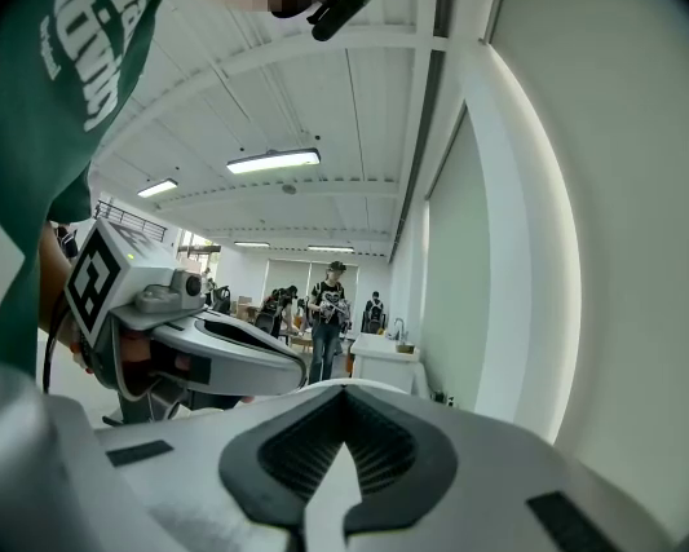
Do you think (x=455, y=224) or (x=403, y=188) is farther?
(x=403, y=188)

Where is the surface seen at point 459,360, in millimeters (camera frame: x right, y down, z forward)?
(670, 483, 981)

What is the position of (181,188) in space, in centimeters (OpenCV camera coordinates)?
(-291.8, -161.8, 282.1)

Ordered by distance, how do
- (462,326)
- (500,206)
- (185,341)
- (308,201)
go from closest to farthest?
(185,341), (500,206), (462,326), (308,201)

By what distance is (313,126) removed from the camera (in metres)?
1.71

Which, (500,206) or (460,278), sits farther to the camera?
(460,278)

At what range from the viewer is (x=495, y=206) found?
1.774 feet

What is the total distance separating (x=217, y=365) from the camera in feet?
0.33

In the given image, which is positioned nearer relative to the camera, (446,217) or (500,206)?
(500,206)

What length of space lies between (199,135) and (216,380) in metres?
2.86

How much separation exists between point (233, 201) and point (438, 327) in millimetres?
3449

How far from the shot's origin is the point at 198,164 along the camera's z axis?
2253 mm

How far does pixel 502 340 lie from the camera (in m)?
0.44

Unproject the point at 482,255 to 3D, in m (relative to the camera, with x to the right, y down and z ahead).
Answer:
(0.717, -0.116, 0.894)

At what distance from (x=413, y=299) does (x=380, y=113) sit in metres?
1.86

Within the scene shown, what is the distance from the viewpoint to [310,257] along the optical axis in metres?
4.30

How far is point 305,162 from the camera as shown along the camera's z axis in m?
1.84

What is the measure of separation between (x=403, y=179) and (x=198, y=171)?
2.92 meters

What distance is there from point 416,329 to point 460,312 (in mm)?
962

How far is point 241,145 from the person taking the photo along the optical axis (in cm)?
197.0

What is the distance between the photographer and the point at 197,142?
1.84 meters

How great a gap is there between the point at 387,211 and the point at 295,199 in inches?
60.26

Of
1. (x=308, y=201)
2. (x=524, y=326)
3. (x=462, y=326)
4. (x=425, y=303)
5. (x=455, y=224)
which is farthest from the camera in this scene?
(x=308, y=201)
